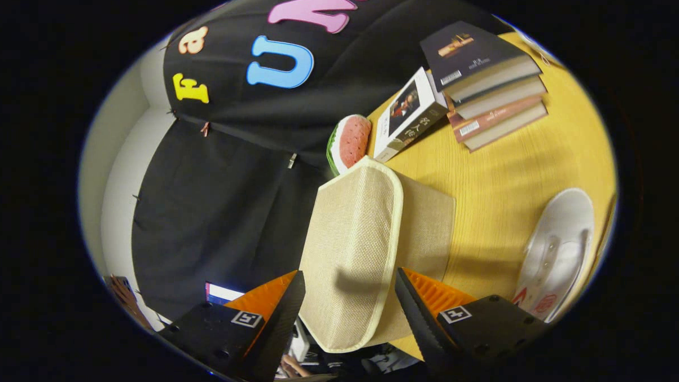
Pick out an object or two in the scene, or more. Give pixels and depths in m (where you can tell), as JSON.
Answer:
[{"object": "watermelon toy", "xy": [350, 142], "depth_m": 0.588}, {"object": "yellow table", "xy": [509, 179]}, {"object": "white shoe", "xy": [557, 255]}, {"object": "box", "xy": [373, 235], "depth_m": 0.174}]

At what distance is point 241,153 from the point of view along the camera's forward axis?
1.12m

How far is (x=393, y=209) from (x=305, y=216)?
995 millimetres

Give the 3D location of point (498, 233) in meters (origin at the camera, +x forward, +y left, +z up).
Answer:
(0.169, -0.206, -0.062)

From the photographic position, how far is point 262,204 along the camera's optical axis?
3.591 feet

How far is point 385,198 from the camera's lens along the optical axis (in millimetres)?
188

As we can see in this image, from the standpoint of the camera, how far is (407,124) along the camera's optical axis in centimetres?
33.2

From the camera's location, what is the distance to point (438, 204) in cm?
23.6

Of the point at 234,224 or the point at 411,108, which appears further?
the point at 234,224

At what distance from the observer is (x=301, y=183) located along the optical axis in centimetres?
116.5

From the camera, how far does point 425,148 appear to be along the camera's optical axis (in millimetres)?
361

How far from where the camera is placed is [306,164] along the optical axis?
1.19 meters

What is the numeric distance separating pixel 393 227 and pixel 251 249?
110.3cm

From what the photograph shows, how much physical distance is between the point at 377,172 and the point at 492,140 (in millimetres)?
204

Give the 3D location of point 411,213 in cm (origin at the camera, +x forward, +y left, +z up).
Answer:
(20.9, -8.6, -3.0)

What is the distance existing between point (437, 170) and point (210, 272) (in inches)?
53.95

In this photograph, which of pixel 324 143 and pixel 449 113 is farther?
pixel 324 143

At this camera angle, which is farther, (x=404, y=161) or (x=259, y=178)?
(x=259, y=178)
